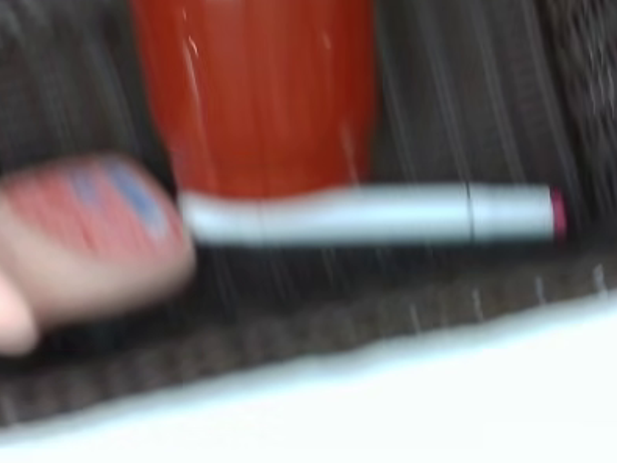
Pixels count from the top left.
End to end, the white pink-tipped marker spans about 0.14 m.
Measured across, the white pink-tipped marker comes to 0.02 m.
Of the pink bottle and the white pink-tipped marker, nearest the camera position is the pink bottle.
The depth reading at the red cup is 0.30 m.
